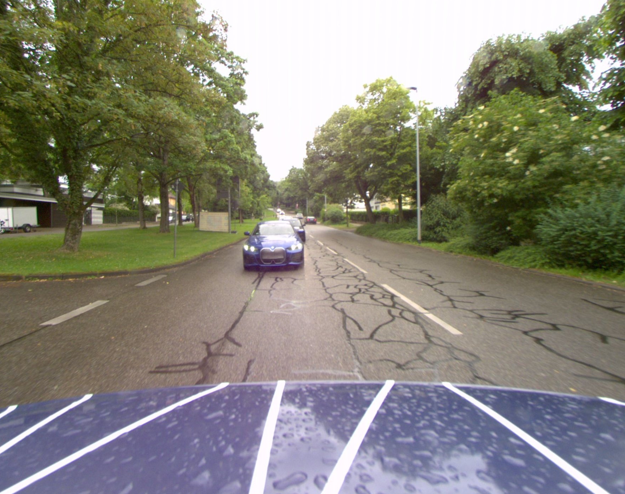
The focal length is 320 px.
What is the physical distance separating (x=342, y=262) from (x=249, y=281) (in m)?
4.00

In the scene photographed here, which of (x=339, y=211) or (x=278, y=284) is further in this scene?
(x=339, y=211)

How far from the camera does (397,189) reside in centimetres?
2074

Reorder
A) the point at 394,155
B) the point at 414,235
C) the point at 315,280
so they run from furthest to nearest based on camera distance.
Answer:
the point at 394,155 → the point at 414,235 → the point at 315,280

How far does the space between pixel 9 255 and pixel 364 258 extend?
13377 millimetres

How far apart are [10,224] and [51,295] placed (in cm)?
2372

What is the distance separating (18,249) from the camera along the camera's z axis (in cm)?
1260

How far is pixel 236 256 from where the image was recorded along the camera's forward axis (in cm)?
1440

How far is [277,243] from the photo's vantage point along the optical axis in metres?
9.44

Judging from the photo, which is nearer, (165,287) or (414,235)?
(165,287)

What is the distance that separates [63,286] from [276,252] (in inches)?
212

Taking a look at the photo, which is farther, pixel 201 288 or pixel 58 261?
pixel 58 261

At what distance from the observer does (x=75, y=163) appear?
11.0m

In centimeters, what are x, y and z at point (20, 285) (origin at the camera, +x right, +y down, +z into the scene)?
(-704, 93, 725)

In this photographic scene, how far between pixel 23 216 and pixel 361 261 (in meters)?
27.6

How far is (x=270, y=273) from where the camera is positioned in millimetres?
9404

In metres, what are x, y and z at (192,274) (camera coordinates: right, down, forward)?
(-3.70, 0.85, 9.75)

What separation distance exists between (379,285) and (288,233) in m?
4.87

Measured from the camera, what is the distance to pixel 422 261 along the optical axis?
1203 cm

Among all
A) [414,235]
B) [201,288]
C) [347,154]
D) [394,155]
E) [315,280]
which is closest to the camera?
[201,288]

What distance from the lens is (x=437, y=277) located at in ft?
29.8

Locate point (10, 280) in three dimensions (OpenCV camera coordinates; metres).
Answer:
(-7.33, 0.84, 7.29)

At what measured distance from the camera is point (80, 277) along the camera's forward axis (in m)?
8.05
